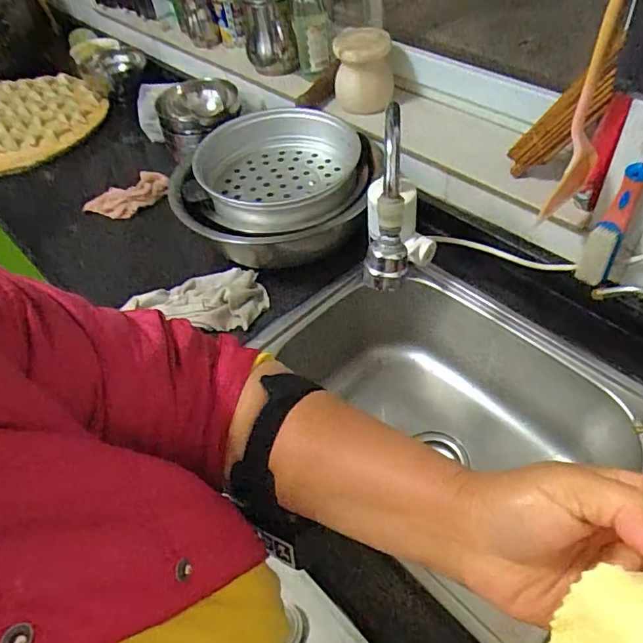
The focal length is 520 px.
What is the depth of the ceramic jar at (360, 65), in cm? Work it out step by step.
Edge pixels: (363, 27), (363, 116)
Physical span ≈ 15.5 cm
Apparent span = 116 - 27 = 89 px
Distance from the camera = focal length × physical span / apparent span = 520 × 15.5 / 89 = 90.6 cm
